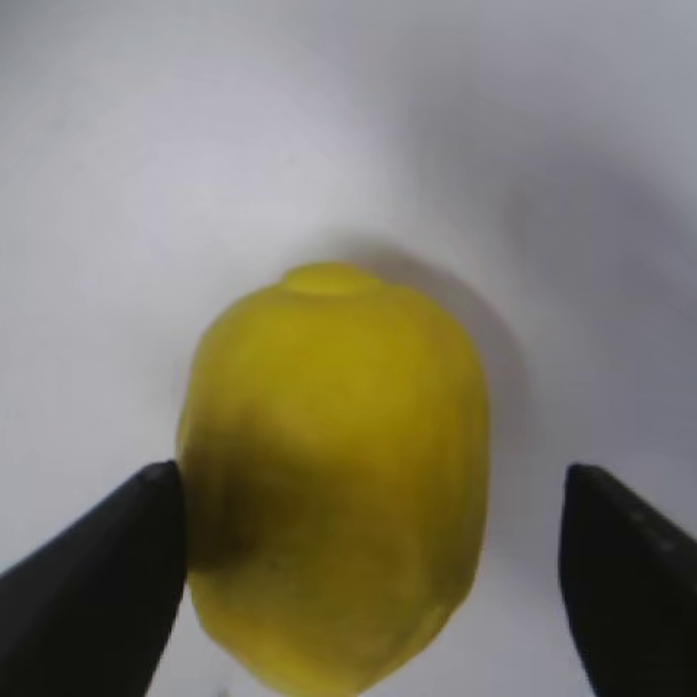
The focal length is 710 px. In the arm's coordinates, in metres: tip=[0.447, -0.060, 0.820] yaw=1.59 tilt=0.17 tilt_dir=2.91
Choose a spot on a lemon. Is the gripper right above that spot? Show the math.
Lemon: pixel (333, 456)
Going straight down, the gripper lands at: (374, 521)
Error right in the image ≈ -0.007 m
Error up in the image ≈ 0.014 m
Image right, in the arm's axes = (cos(yaw), sin(yaw)) = (cos(1.59), sin(1.59)) = (-0.019, 1.000)
Image up, in the arm's axes = (-sin(yaw), cos(yaw)) = (-1.000, -0.019)
Move = error right × image right + error up × image up = -0.007 × (-0.019, 1.000) + 0.014 × (-1.000, -0.019) = (-0.014, -0.007) m
Target = tip + move = (0.447, -0.060) + (-0.014, -0.007) = (0.433, -0.067) m
Length of the move = √((-0.014)² + (-0.007)²) = 0.016 m
Lined up (within 0.02 m)? 0.016 < 0.02, so yes
